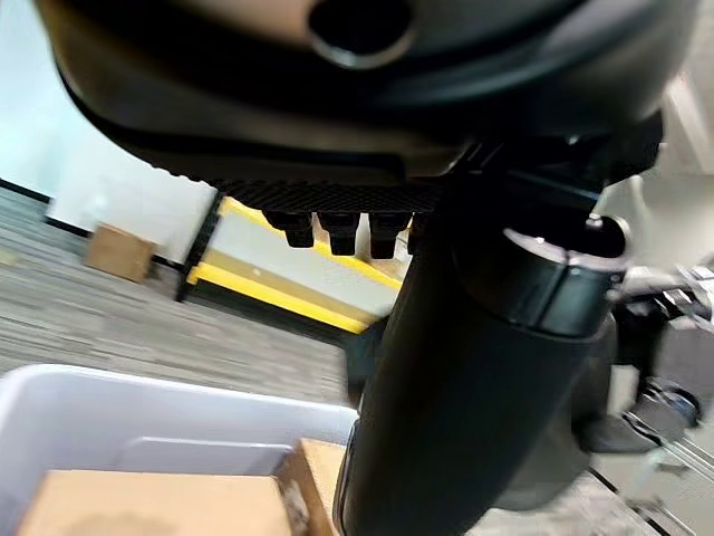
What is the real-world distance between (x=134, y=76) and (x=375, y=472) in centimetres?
9.2

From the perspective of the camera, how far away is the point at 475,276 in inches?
2.42

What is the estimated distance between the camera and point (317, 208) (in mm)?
92

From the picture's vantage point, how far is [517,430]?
0.069 m

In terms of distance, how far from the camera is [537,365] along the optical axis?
6.3 cm

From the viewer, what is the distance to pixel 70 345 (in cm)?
104.4

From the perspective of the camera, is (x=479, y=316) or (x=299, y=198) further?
(x=299, y=198)

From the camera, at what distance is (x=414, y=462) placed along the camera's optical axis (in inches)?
3.06

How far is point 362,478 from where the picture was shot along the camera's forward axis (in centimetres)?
9.1

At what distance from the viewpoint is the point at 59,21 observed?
0.127 ft

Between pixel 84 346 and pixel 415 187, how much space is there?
4.521 feet

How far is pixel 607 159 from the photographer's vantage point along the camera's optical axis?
0.056 metres

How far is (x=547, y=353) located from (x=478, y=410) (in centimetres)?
1.8

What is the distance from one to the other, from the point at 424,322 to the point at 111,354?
1.364m

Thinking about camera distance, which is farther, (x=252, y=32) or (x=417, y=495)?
(x=417, y=495)

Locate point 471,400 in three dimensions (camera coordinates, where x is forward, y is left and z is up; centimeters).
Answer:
(6.7, -2.0, -2.4)

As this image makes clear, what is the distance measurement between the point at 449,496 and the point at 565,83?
83mm

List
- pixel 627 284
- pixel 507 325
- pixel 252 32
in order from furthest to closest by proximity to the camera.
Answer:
pixel 627 284 → pixel 507 325 → pixel 252 32

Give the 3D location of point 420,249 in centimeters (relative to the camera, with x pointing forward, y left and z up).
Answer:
(7.3, -1.1, 0.7)

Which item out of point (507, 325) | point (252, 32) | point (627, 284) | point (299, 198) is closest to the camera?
point (252, 32)

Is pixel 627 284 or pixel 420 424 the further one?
pixel 627 284

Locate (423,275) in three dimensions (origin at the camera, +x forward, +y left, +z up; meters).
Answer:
(0.070, -0.011, 0.001)
